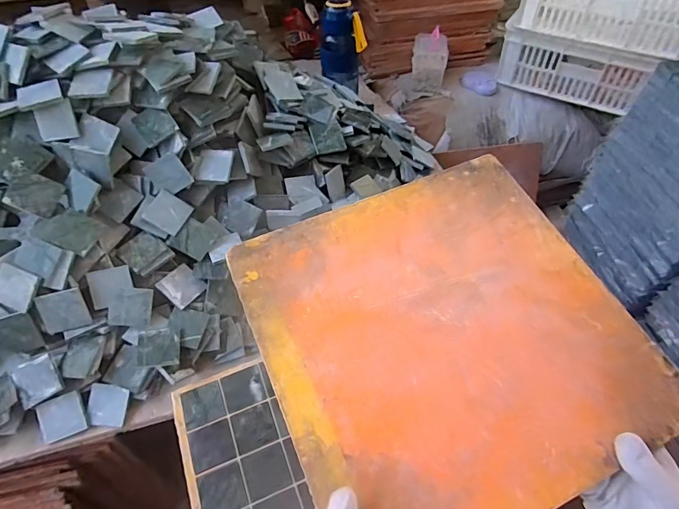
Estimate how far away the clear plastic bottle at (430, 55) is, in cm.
107.1
